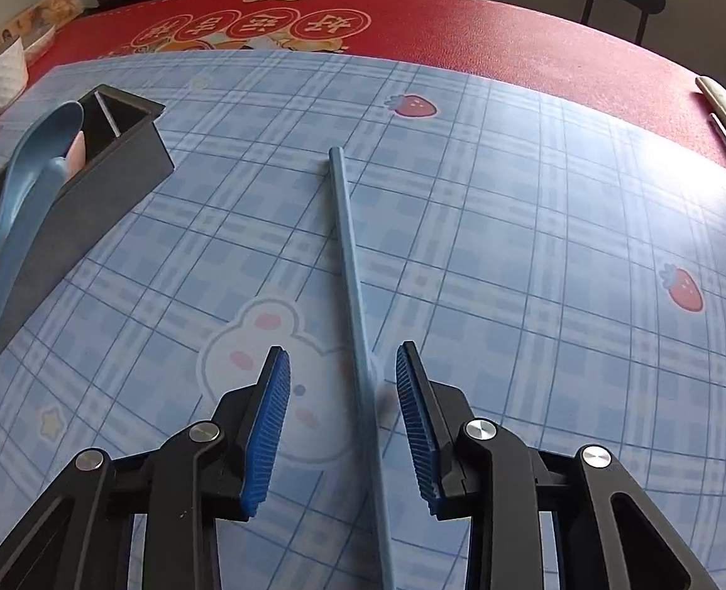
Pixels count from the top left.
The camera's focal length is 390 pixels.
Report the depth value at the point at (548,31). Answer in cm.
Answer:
28.1 cm.
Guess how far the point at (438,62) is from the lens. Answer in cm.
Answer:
23.9 cm.
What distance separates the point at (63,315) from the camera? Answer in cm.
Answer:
14.7 cm.
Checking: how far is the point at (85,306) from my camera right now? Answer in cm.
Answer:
14.9 cm.
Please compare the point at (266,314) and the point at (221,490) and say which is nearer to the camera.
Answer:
The point at (221,490).
